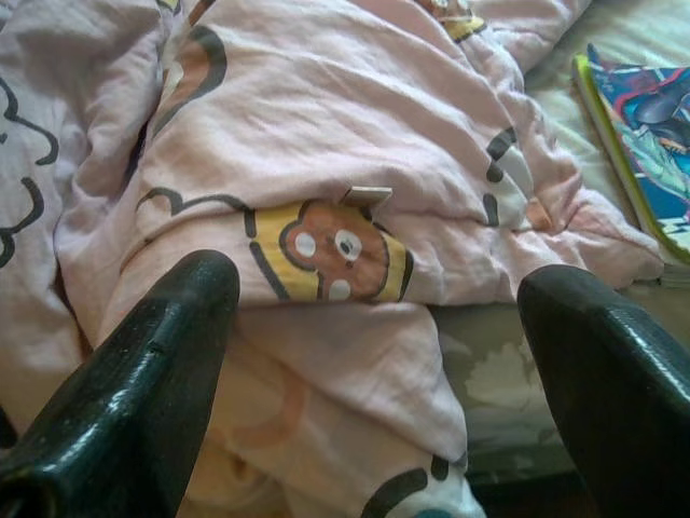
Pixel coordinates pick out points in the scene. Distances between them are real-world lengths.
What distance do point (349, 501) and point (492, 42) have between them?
300mm

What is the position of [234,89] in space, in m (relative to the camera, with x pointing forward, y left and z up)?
(0.212, 0.055, 0.083)

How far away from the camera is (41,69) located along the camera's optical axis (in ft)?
0.83

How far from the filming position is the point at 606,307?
7.2cm

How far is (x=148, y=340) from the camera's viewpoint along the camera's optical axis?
6.3 cm

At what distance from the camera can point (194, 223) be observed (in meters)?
0.17

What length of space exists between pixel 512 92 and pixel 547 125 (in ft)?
0.10

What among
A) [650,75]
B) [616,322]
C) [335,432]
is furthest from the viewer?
[650,75]

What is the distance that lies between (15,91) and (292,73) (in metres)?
0.16

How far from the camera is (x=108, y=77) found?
273mm

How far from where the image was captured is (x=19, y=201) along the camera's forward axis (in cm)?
22.7

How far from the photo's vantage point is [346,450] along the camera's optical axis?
0.19 meters

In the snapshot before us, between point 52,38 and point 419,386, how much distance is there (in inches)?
11.31

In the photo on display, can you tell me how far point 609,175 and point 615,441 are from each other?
0.940ft

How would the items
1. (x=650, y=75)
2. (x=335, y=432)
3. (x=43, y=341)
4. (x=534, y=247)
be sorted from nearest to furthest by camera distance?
(x=335, y=432)
(x=43, y=341)
(x=534, y=247)
(x=650, y=75)

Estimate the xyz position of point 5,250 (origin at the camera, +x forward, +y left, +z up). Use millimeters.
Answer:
(219, 173, 3)

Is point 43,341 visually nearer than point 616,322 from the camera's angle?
No

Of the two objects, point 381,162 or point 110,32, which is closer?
point 381,162

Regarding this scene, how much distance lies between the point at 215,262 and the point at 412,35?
0.23 metres

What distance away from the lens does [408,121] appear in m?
0.23

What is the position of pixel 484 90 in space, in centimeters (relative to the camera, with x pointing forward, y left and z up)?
(26.8, -8.6, 10.4)

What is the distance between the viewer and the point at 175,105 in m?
0.22

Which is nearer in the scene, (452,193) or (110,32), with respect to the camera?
(452,193)
